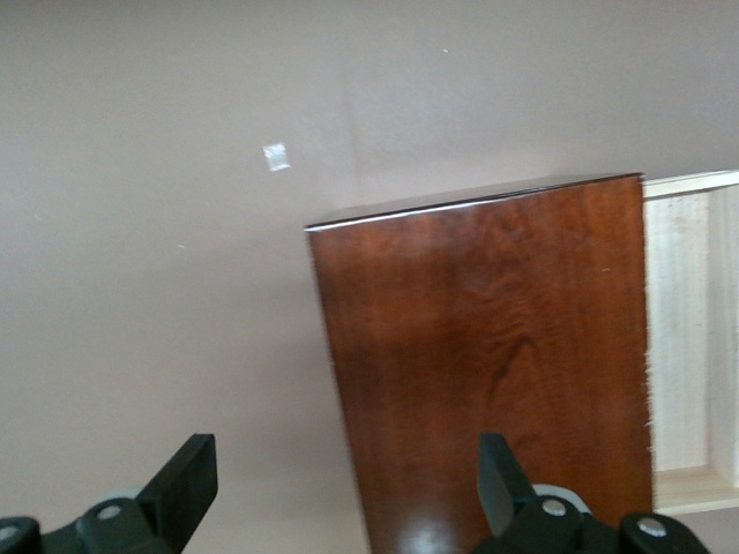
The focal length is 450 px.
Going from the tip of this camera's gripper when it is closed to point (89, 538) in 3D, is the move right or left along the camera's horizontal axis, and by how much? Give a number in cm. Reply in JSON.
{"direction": "left", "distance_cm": 5.2}

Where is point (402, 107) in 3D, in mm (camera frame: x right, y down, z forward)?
(34, -202, 518)

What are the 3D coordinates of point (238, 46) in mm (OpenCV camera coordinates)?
(-154, -270, 509)

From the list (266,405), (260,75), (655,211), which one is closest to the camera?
(655,211)

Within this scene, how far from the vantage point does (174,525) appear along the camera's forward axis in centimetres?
12.1

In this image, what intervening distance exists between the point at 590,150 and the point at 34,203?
2.239ft

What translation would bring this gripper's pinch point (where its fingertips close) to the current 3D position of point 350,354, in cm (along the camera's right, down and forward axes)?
(-0.8, -0.3, 19.9)

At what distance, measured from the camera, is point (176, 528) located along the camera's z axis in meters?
0.122

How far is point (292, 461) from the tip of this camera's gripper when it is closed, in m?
0.503

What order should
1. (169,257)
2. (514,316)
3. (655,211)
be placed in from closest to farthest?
(514,316) < (655,211) < (169,257)

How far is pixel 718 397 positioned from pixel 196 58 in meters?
0.674

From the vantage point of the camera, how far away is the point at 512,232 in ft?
1.116

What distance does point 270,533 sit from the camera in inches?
25.48

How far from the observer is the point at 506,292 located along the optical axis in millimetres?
350

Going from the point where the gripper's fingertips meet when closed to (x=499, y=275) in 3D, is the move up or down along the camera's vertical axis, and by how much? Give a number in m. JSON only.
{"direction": "up", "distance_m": 0.067}

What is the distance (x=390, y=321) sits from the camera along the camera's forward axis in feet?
1.171

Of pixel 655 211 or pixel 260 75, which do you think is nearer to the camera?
pixel 655 211

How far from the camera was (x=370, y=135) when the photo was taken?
0.526m

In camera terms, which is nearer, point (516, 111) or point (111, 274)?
point (516, 111)

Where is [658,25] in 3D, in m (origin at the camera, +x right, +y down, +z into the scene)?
(0.317, -0.284, 0.492)

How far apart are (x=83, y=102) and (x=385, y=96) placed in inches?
14.08

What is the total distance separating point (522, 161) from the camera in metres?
0.527

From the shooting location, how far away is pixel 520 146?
524mm

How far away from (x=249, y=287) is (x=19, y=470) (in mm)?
442

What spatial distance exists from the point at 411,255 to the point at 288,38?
12.91 inches

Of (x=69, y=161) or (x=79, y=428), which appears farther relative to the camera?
(x=79, y=428)

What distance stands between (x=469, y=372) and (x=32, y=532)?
30.7cm
